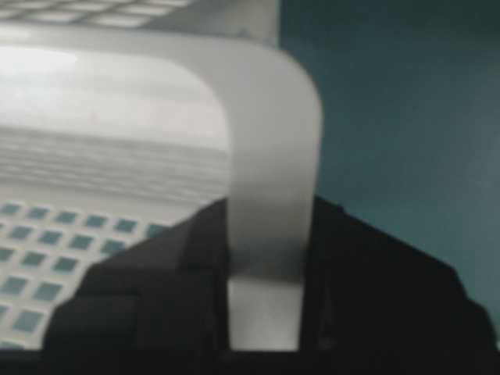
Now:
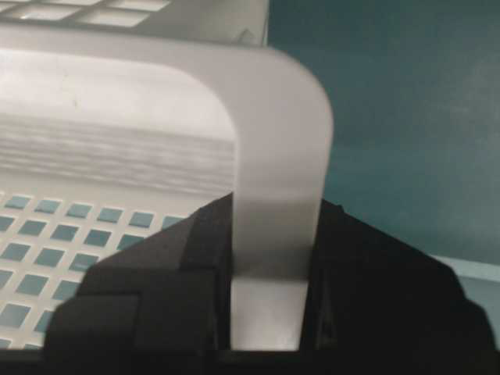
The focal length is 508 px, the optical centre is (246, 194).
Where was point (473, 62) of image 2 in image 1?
out of view
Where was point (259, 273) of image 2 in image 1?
moved
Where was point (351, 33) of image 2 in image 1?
[370, 107]
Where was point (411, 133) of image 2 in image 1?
[440, 212]
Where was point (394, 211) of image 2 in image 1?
hidden
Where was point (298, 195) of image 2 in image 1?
moved
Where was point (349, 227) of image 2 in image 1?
on the gripper
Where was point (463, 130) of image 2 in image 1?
out of view
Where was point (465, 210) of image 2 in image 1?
out of view
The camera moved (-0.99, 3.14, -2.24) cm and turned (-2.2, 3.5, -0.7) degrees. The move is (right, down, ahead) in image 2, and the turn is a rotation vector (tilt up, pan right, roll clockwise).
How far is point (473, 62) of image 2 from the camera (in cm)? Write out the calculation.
Same point in image 1: out of view, so can't triangulate
Estimated depth ~ 23.7 cm
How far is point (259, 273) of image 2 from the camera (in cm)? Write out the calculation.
Same point in image 1: it moved, so can't triangulate
Estimated depth ~ 12.1 cm
